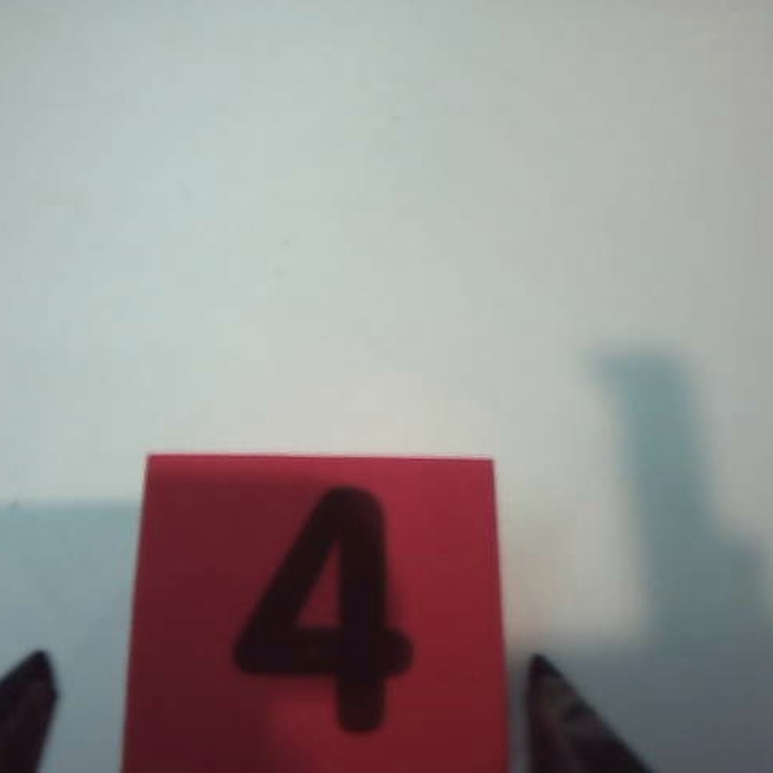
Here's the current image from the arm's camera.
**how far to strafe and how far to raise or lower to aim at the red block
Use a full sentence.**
To center the red block on the tool axis, the gripper moves 0.4 cm right and 0.7 cm up.

